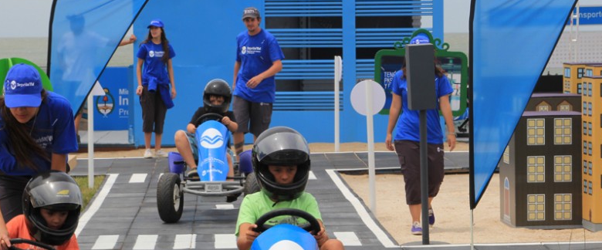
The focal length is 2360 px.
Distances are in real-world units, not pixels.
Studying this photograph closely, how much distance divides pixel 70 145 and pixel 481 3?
2774 mm

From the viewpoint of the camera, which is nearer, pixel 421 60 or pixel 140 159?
pixel 421 60

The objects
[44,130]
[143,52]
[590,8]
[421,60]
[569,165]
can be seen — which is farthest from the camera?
[590,8]

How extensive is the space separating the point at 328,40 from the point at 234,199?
48.9 feet

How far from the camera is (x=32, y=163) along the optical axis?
12689 millimetres

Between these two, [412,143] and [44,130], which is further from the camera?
[412,143]

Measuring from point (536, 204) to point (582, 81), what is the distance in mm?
1181

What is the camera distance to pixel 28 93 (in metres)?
12.0

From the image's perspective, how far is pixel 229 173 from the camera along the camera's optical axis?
21.3 meters

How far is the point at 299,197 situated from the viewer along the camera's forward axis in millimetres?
11782

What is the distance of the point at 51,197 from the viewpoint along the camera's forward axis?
1091cm

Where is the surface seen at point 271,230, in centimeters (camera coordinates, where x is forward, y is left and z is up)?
(1084, 14, -48)

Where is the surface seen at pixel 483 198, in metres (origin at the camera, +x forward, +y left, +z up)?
(25.62, -1.98, -0.80)

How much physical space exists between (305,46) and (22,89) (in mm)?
24861

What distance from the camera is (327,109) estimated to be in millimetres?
36377

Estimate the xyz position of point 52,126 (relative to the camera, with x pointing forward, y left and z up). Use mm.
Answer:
(12556, 1325, -6)

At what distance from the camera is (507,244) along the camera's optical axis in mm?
17900

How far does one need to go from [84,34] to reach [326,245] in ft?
26.7

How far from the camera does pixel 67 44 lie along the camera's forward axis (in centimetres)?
1888

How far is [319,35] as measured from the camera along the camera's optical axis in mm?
36500

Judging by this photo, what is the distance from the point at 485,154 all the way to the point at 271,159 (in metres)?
3.51

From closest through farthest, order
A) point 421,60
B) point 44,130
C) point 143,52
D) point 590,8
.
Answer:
point 44,130 → point 421,60 → point 143,52 → point 590,8

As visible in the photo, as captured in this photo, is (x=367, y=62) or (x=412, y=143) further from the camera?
(x=367, y=62)
